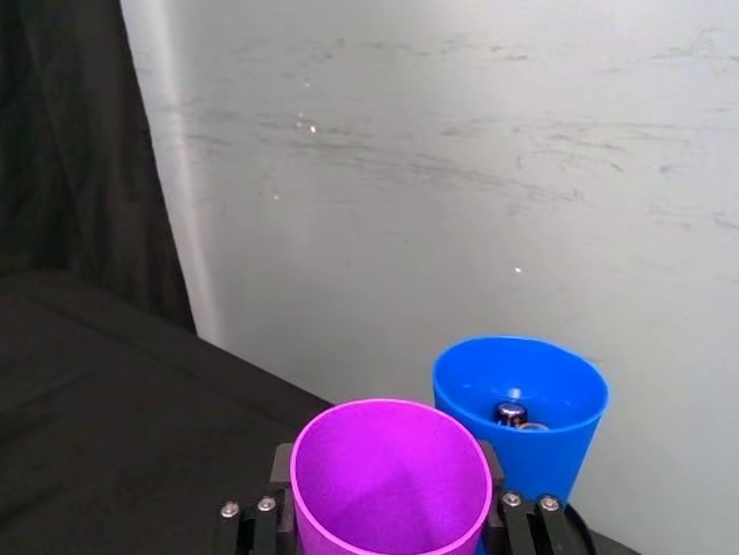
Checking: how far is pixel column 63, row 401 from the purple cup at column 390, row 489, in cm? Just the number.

41.4

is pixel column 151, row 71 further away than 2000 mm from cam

nope

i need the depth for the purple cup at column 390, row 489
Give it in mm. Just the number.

167

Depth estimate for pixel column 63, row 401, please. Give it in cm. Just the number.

46.4

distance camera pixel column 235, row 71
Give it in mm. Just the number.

805

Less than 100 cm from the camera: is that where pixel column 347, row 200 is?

yep

